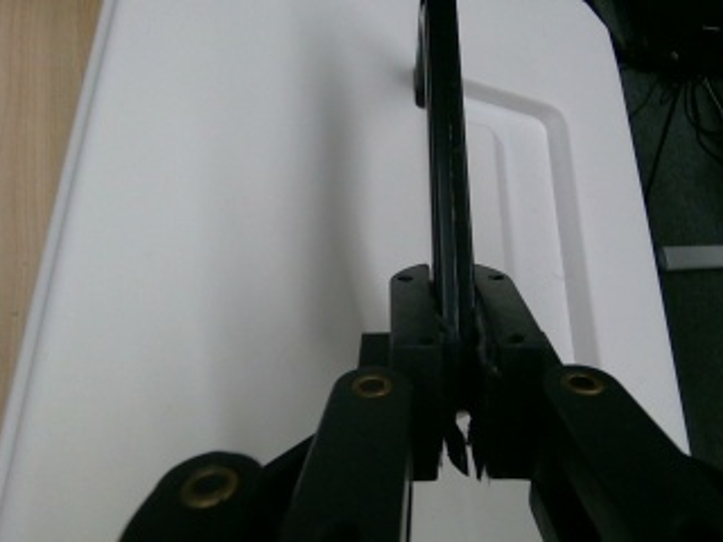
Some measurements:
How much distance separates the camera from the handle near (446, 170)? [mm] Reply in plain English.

Seen from the camera, the handle near (446, 170) lies at a depth of 98 mm.

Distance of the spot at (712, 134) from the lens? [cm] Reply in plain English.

In this image, the depth of the spot at (712, 134) is roughly 140.7 cm.

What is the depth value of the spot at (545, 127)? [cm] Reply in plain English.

The camera is separated from the spot at (545, 127) by 30.1 cm.

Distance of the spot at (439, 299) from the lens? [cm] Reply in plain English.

The camera is separated from the spot at (439, 299) by 9.4 cm.

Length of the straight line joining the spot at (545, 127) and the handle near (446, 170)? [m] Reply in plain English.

The real-world distance between the spot at (545, 127) and the handle near (446, 170) is approximately 0.237 m.

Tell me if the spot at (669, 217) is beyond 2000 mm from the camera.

No.

